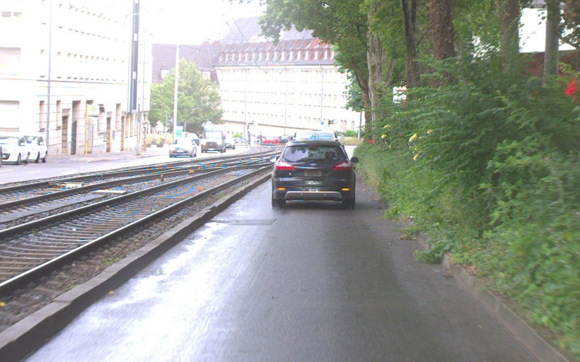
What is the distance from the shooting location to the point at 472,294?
46.7 feet

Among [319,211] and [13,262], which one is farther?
[319,211]

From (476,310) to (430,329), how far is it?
1370 millimetres

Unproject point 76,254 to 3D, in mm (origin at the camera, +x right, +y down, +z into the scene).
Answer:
(-2880, 980, 19589)

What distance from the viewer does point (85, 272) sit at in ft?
54.6

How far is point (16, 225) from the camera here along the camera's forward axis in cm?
2351

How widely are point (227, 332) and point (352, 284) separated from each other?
383 centimetres

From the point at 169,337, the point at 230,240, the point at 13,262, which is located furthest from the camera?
the point at 230,240

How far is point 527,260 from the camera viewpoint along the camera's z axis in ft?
42.2

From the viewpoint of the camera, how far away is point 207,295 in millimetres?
14046

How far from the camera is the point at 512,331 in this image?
11472 millimetres

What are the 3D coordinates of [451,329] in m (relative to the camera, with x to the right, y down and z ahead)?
(1.30, 1.19, 11.57)

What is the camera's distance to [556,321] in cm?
1054

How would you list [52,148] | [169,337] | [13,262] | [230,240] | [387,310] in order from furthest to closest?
[52,148] → [230,240] → [13,262] → [387,310] → [169,337]

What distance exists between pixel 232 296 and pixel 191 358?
3936mm

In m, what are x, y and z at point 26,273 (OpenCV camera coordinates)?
(-3.05, 1.07, 16.78)

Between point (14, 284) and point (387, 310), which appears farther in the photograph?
point (14, 284)

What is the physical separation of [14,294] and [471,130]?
7332 millimetres

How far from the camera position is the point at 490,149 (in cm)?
1882

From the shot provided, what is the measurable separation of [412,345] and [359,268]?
248 inches

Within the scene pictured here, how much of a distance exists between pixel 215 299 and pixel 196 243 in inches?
284

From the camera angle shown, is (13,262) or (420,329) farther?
(13,262)

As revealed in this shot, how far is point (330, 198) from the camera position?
30.9 meters
